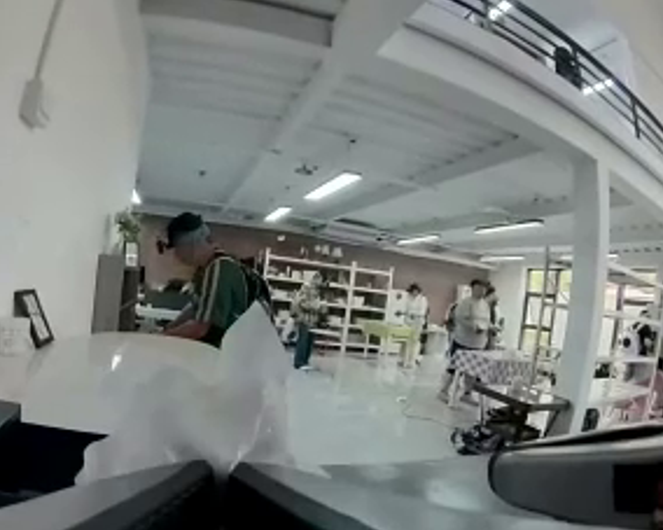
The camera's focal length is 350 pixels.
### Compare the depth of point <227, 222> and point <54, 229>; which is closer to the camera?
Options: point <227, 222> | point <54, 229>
point <54, 229>

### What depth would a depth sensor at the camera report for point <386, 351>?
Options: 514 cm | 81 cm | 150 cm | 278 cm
514 cm

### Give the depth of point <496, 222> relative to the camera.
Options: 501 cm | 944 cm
501 cm

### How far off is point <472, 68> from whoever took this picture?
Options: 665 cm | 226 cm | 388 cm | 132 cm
226 cm

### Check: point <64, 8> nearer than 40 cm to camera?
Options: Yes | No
No

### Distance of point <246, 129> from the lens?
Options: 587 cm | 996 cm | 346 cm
346 cm

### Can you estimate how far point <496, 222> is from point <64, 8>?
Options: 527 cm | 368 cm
527 cm

